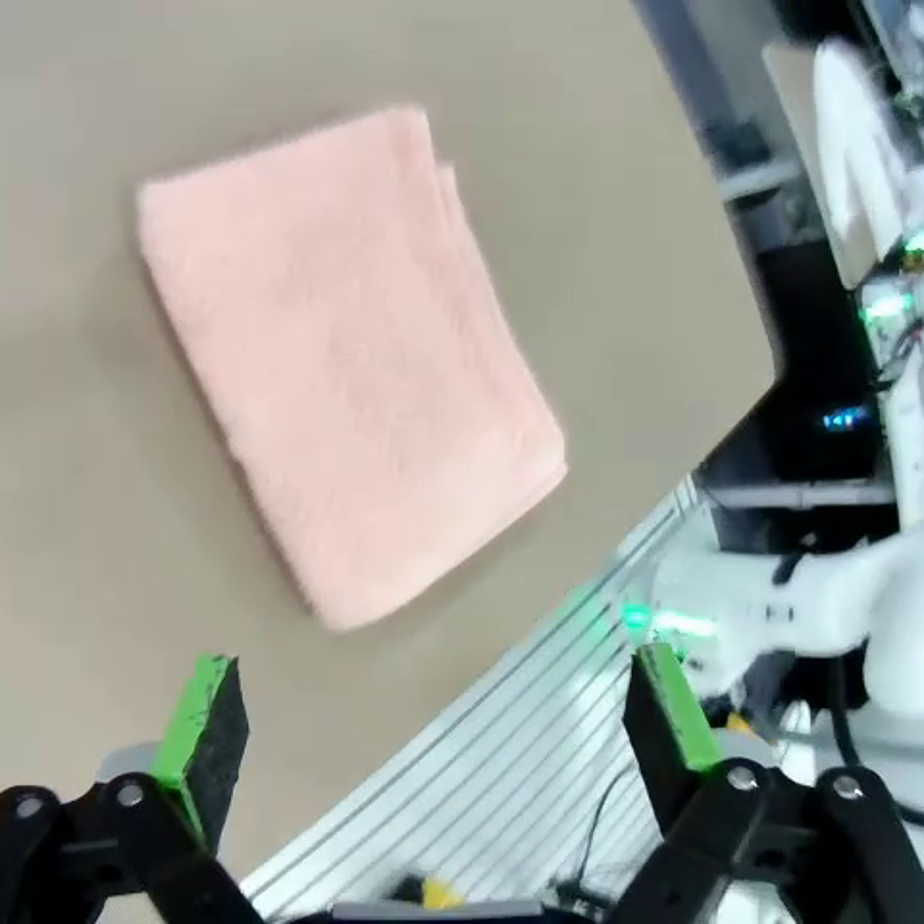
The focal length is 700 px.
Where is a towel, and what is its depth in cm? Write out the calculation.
Pixel: (318, 270)
Edge pixels: (271, 149), (446, 571)
Span in the image = √((446 − 271)² + (571 − 149)²) = 457 px
True span ≈ 25.5 cm
Distance = focal length × true span ÷ span in the image = 700 × 25.5 ÷ 457 = 39.1 cm
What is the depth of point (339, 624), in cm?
38.1
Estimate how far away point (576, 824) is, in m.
0.753
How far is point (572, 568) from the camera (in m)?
0.552
